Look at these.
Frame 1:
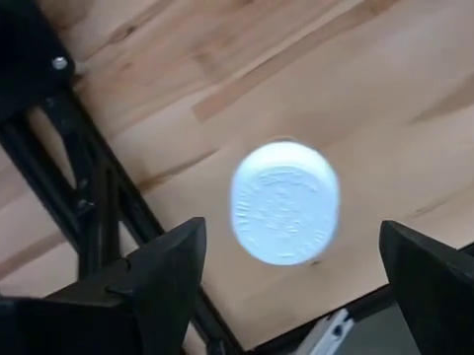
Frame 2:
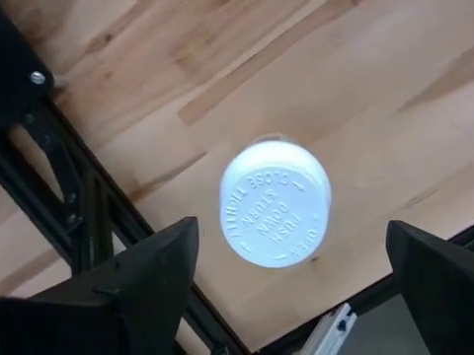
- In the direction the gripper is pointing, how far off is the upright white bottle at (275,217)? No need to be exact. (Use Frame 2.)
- 4 cm
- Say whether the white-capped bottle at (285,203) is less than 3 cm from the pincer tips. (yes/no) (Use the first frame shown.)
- No
